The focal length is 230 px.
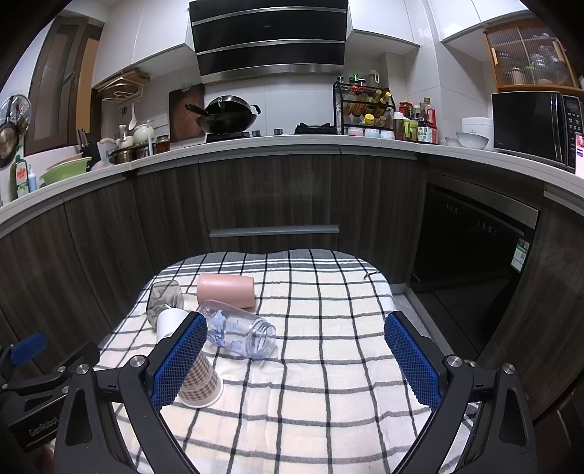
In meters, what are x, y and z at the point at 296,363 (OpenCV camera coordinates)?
(0.001, 0.166, 0.303)

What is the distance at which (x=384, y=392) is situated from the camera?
0.796 feet

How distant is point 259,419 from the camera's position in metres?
0.22

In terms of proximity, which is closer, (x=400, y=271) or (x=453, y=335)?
(x=453, y=335)

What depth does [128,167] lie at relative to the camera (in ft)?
2.54

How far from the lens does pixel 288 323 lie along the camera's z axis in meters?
0.38

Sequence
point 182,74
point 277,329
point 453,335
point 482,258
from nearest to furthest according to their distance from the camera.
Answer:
point 277,329
point 482,258
point 453,335
point 182,74

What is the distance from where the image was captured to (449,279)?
73.0 cm

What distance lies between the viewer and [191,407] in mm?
220

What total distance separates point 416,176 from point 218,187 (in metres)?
0.87

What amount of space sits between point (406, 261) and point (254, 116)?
1081 mm

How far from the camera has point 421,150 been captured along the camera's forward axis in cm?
79.8

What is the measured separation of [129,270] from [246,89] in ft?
4.15

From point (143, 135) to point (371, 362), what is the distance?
1.63 m

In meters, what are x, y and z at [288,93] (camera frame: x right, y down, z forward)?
(-0.049, -0.999, 1.176)

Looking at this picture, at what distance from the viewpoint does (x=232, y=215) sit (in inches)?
37.24

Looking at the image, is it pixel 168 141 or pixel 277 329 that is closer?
pixel 277 329

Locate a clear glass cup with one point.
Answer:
(237, 330)
